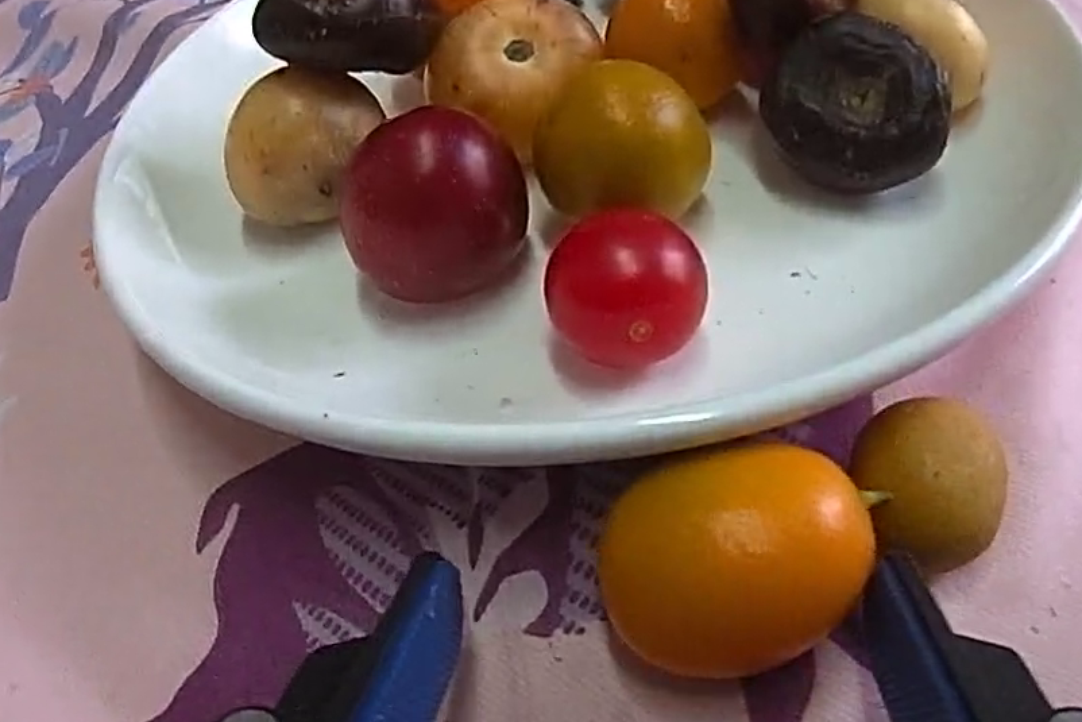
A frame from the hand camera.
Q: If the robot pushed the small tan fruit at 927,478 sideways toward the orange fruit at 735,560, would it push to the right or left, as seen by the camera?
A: left
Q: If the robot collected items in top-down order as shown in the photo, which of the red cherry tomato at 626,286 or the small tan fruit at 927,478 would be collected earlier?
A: the red cherry tomato
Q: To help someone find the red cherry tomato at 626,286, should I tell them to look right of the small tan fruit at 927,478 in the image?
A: no
